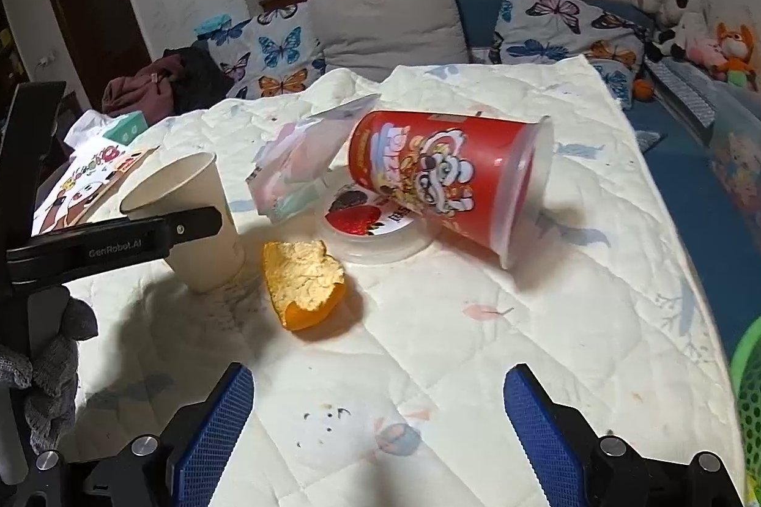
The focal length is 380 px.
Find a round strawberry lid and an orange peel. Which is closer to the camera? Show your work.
Round strawberry lid: at (369, 232), depth ≈ 24.6 cm
Orange peel: at (308, 284), depth ≈ 21.4 cm
Depths: 21.4 < 24.6
Answer: orange peel
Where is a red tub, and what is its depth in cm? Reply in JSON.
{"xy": [449, 180], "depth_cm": 19.0}
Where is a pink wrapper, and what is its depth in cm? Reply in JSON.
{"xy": [296, 161], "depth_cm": 21.2}
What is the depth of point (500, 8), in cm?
116.3
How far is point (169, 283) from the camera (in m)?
0.273
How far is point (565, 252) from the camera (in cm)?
22.5
